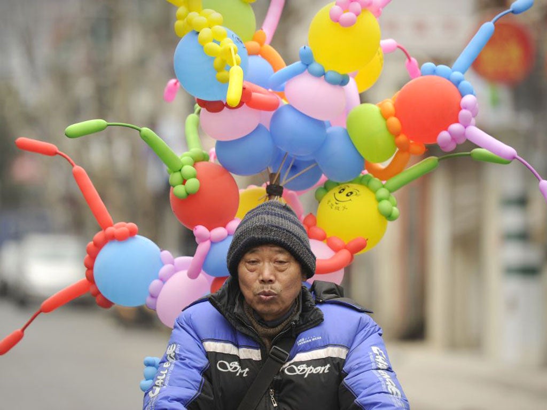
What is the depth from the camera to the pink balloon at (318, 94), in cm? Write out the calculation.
Opposite edges: (286, 83), (344, 110)
Physical span parallel to the image plane ≈ 27.2 cm
Apparent span = √((344 - 286)² + (110 - 83)²) = 64 px
Focal length ≈ 2050 px
Distance from the camera = focal length · physical span / apparent span = 2050 · 27.2 / 64 = 871.2 cm
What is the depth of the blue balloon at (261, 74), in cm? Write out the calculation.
Opposite edges: (262, 57), (254, 84)
Physical span parallel to the image plane ≈ 12.4 cm
Apparent span = √((262 - 254)² + (84 - 57)²) = 28 px
Distance from the camera = focal length · physical span / apparent span = 2050 · 12.4 / 28 = 907.9 cm
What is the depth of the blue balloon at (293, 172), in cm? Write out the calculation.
Opposite edges: (271, 172), (322, 172)
Physical span parallel to the image plane ≈ 23.6 cm
Apparent span = 322 - 271 = 51 px
Distance from the camera = focal length · physical span / apparent span = 2050 · 23.6 / 51 = 948.6 cm
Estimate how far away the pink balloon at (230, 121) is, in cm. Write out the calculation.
Opposite edges: (200, 125), (260, 120)
Physical span parallel to the image plane ≈ 25.4 cm
Apparent span = √((260 - 200)² + (125 - 120)²) = 60 px
Distance from the camera = focal length · physical span / apparent span = 2050 · 25.4 / 60 = 867.8 cm
